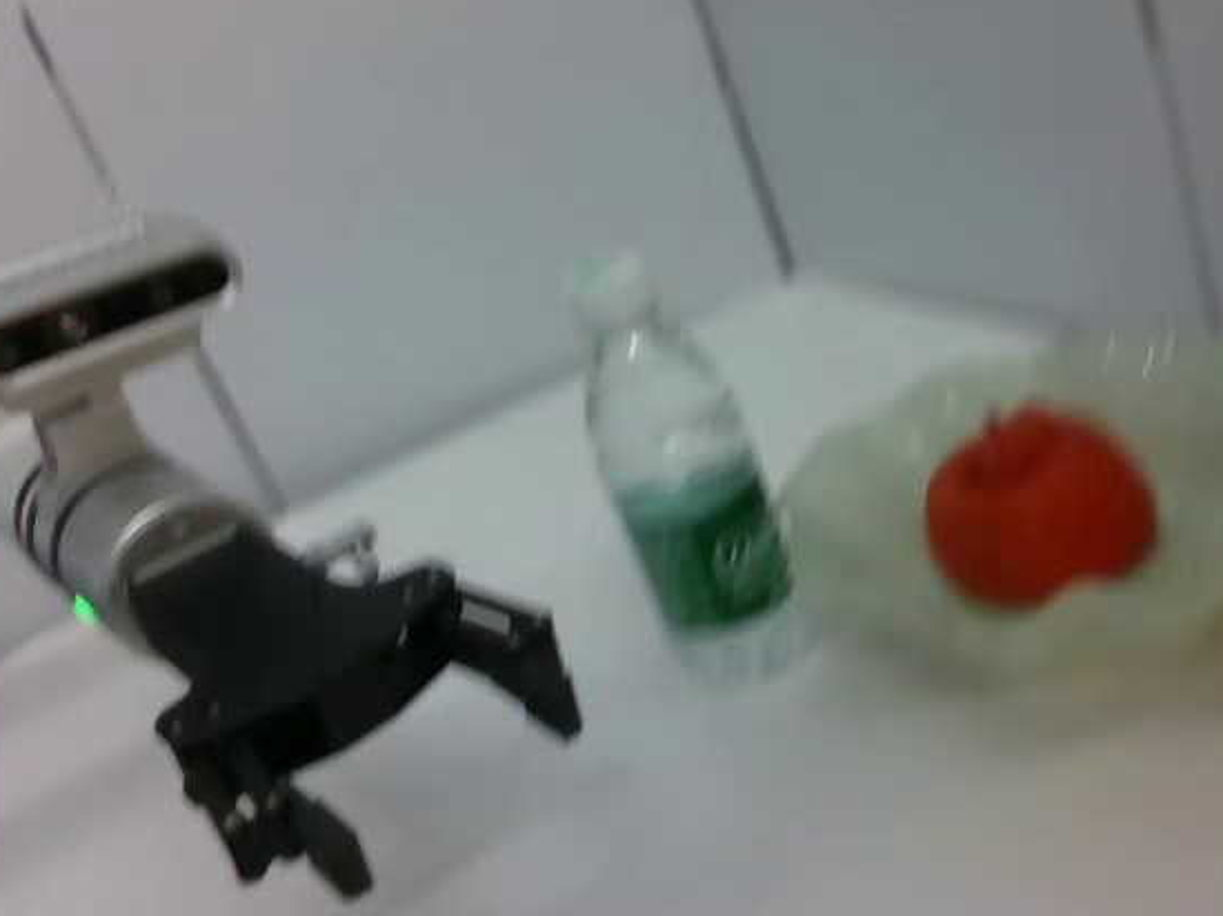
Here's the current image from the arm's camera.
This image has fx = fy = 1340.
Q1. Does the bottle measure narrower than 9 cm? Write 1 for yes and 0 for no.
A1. 1

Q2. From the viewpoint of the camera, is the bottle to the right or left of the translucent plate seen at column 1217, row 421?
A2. left

